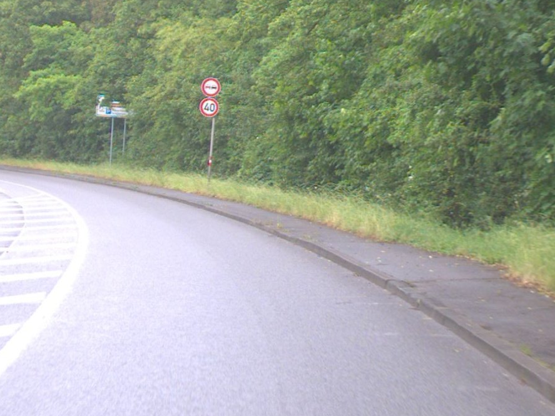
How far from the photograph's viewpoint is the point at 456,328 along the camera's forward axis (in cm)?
1908

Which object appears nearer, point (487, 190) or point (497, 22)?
point (497, 22)

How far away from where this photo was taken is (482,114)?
30628 mm

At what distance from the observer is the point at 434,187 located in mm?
43375

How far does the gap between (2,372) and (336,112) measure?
36.7 metres

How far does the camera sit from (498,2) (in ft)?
96.1

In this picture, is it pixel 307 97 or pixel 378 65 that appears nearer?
pixel 378 65

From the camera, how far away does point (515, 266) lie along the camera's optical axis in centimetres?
2647

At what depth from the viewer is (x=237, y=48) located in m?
78.6

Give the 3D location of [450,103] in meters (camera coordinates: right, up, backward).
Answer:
(3.00, 1.80, -37.09)

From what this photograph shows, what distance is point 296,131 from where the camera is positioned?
197 ft

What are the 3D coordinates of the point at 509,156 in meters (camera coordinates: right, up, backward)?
(3.41, 0.75, -31.46)

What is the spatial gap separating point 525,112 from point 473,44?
3186mm

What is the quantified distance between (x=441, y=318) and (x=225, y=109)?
4717 cm

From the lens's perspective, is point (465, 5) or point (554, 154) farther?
point (465, 5)

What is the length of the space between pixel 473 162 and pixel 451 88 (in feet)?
4.33

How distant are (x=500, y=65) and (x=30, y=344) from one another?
16.4 meters

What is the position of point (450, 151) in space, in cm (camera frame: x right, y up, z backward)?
(300, 99, -3729)

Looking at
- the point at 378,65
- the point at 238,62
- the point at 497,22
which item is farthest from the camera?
the point at 238,62

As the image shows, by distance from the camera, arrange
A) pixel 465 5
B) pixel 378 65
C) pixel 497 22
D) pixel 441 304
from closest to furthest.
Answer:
pixel 441 304 < pixel 497 22 < pixel 465 5 < pixel 378 65

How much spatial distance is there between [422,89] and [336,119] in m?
10.9

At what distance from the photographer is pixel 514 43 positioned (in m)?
30.5

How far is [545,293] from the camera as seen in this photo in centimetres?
2236
